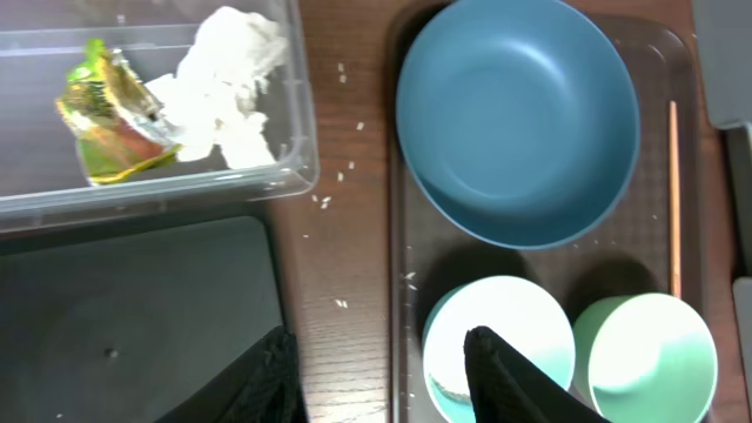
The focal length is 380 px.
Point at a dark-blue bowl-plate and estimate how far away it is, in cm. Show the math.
Position in the image: (518, 111)
Endpoints: (397, 124), (638, 124)
Size in pixels = 638 - 397 = 241 px
True size ≈ 19.5 cm
Depth = focal length · true size / size in pixels = 380 · 19.5 / 241 = 30.7 cm
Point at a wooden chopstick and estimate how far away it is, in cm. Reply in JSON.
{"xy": [672, 105], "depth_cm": 36.8}
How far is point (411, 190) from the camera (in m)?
0.321
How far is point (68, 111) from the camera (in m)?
0.241
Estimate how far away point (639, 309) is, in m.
0.327
